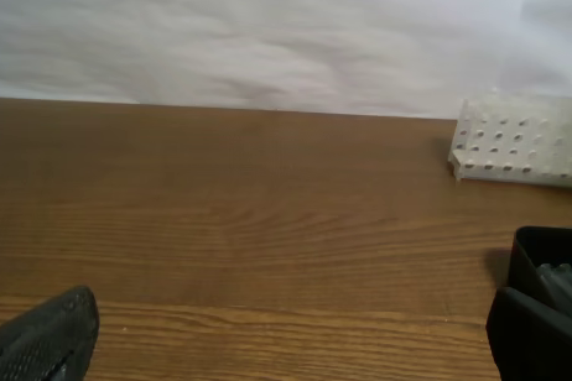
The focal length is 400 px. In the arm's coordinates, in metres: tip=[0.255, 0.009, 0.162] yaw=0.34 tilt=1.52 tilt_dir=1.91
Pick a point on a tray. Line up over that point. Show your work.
Tray: at (546, 249)
Going straight down, the gripper lands: below the image
Error right in the image ≈ 0.215 m
Error up in the image ≈ 0.196 m
Image right, in the arm's axes = (cos(yaw), sin(yaw)) = (cos(0.34), sin(0.34)) = (0.943, 0.333)
Image up, in the arm's axes = (-sin(yaw), cos(yaw)) = (-0.333, 0.943)
Move = error right × image right + error up × image up = 0.215 × (0.943, 0.333) + 0.196 × (-0.333, 0.943) = (0.137, 0.256) m
New position = tip + move = (0.255, 0.009) + (0.137, 0.256) = (0.392, 0.265) m
Length of the move = √(0.137² + 0.256²) = 0.290 m
Lined up before moving (within 0.02 m)? 0.290 ≥ 0.02, so no
